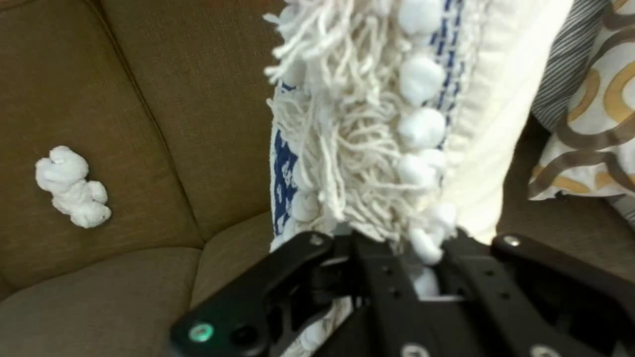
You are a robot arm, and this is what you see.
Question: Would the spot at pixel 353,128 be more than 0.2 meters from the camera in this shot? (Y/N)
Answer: N

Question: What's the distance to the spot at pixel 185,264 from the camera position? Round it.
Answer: Looks like 84 centimeters.

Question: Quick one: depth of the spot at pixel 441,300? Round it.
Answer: The camera is 10 centimeters from the spot at pixel 441,300.

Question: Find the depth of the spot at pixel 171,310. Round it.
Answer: About 74 centimeters from the camera.

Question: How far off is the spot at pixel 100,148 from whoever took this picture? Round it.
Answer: Roughly 81 centimeters from the viewpoint.

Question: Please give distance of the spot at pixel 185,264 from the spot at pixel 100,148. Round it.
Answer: 32 centimeters

